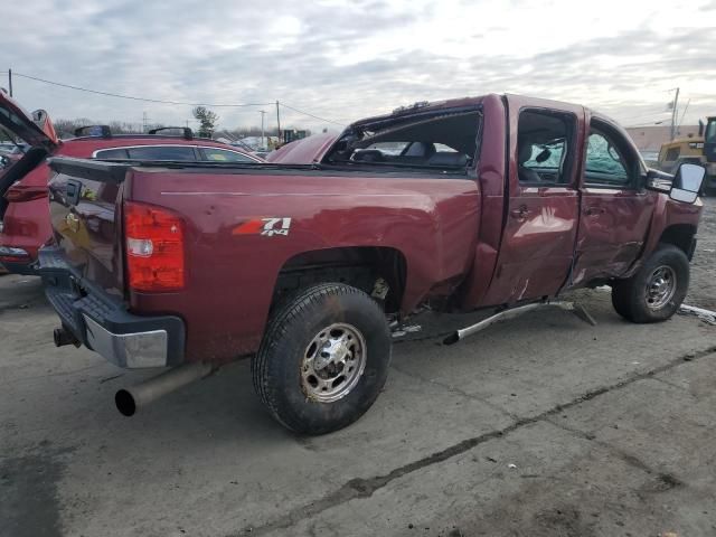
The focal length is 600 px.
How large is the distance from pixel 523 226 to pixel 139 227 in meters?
2.53

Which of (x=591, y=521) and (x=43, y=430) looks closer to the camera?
(x=591, y=521)

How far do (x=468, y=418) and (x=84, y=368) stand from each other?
285 cm

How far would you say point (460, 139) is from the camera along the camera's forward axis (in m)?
4.74

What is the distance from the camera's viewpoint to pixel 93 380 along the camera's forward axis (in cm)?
427

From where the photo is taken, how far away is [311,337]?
318 centimetres

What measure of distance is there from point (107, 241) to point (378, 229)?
1393mm

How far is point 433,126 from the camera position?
4.82 metres

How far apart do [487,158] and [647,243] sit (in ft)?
6.97

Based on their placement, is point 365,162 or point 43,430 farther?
point 365,162

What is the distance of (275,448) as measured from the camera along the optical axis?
3.31 metres

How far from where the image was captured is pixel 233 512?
8.90 ft

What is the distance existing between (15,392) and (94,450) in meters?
1.17

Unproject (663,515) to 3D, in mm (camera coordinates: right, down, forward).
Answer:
(1370, 1105, 2691)

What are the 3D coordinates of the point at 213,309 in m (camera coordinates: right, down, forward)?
(-0.69, 0.19, 2.85)

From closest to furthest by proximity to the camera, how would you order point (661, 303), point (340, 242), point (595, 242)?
point (340, 242)
point (595, 242)
point (661, 303)

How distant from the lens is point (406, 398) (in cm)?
397

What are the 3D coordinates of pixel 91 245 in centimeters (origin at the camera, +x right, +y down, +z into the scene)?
(-141, -12, 319)

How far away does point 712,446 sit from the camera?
3311 millimetres

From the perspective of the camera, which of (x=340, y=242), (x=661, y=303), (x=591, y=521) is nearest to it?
(x=591, y=521)

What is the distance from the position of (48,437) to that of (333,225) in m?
2.06

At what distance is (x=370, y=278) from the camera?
150 inches

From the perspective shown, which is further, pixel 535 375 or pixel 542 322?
pixel 542 322
